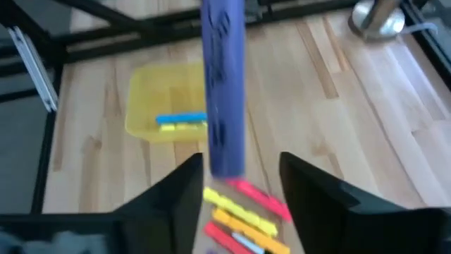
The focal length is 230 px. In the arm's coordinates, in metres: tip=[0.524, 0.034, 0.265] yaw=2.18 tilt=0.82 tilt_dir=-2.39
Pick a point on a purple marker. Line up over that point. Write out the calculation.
Purple marker: at (225, 92)
Spot straight below the gripper: (246, 164)
Error right in the picture ~ -0.006 m
Error up in the picture ~ 0.023 m
Picture right, in the arm's axes = (cos(yaw), sin(yaw)) = (cos(2.18), sin(2.18)) = (-0.572, 0.820)
Picture up, in the arm's axes = (-sin(yaw), cos(yaw)) = (-0.820, -0.572)
Move = error right * picture right + error up * picture up = -0.006 * (-0.572, 0.820) + 0.023 * (-0.820, -0.572) = (-0.015, -0.018) m
New position = tip + move = (0.524, 0.034) + (-0.015, -0.018) = (0.509, 0.016) m
Distance to move = sqrt((-0.015)**2 + (-0.018)**2) = 0.023 m
Lined up before the move (within 0.02 m)? 0.023 >= 0.02, so no
